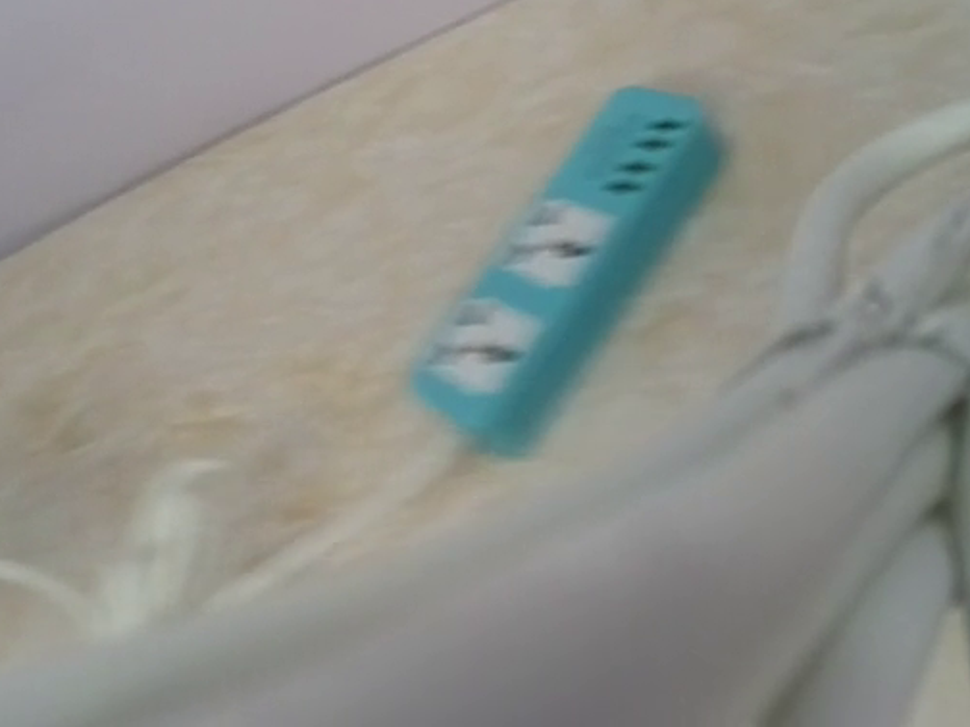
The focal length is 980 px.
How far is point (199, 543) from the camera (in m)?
0.439
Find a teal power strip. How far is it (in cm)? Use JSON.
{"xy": [497, 366], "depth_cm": 36.5}
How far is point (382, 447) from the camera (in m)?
0.414
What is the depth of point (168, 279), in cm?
57.1
